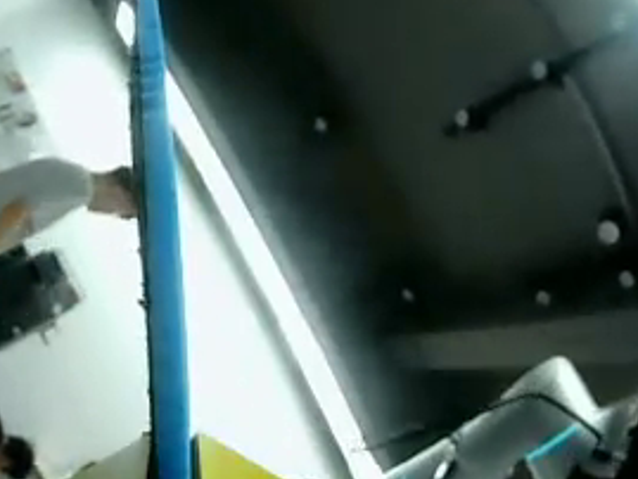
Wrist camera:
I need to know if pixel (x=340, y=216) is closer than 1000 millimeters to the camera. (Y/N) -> N.
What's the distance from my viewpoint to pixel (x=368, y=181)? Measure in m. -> 3.267 meters.
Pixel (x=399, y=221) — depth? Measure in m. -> 3.230 meters.
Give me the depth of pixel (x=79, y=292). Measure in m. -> 2.586 meters.
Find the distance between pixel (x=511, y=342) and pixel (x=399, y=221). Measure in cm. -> 109.4 centimeters.
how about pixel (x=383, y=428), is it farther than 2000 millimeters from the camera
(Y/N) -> Y.
